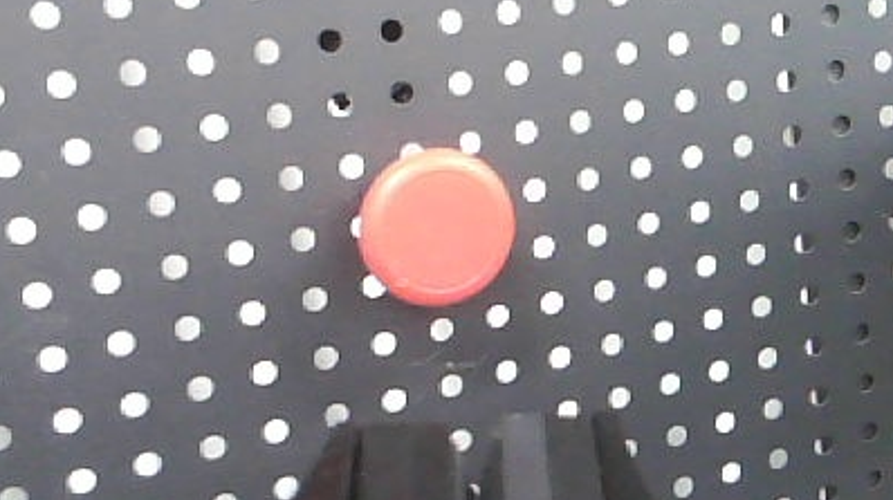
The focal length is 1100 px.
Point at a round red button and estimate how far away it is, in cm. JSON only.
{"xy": [440, 225], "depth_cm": 27.0}
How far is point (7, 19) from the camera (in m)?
0.254
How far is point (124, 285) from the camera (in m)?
0.269
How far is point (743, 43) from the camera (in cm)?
30.6
